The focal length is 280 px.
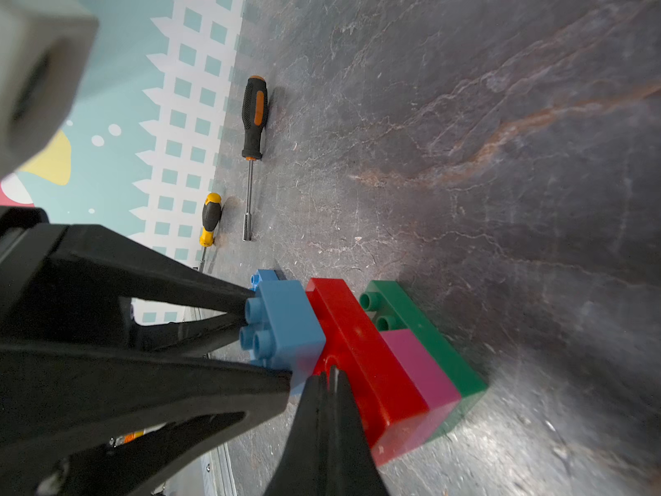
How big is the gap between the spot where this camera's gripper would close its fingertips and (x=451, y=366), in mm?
52

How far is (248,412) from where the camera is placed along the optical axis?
9.7 cm

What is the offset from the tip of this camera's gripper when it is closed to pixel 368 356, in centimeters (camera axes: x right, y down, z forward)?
(1.1, -1.2, 0.7)

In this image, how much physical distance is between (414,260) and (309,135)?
0.164 m

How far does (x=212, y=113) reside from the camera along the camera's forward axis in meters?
0.606

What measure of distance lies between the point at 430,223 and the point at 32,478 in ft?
0.510

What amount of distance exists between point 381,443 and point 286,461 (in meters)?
0.038

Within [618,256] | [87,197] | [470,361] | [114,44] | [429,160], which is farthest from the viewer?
[87,197]

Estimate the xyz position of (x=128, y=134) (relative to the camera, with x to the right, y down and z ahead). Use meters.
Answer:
(-0.413, -0.216, 0.548)

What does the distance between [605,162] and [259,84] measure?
0.347m

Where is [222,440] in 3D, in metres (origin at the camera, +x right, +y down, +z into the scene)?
(-0.038, 0.063, 0.099)

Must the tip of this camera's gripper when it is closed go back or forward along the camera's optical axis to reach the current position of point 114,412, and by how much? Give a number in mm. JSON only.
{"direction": "back", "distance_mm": 29}

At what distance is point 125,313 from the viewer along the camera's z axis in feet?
0.357

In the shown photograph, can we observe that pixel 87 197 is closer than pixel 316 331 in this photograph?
No

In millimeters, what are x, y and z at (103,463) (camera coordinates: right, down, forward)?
(-74, 66, 90)

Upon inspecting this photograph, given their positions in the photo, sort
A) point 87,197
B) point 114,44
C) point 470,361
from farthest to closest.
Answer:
1. point 87,197
2. point 114,44
3. point 470,361

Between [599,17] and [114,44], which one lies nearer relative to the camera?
[599,17]

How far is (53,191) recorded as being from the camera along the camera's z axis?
0.527 meters

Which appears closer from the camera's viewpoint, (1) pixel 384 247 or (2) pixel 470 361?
(2) pixel 470 361

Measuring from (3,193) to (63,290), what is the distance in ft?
2.184

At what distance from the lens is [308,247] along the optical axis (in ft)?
0.801

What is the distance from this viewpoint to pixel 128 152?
560 mm

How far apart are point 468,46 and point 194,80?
606 millimetres

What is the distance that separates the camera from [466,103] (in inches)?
5.24

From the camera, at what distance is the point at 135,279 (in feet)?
0.323

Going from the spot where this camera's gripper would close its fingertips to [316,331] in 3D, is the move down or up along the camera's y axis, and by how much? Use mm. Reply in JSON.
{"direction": "up", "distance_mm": 19}

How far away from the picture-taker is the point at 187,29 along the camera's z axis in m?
0.527
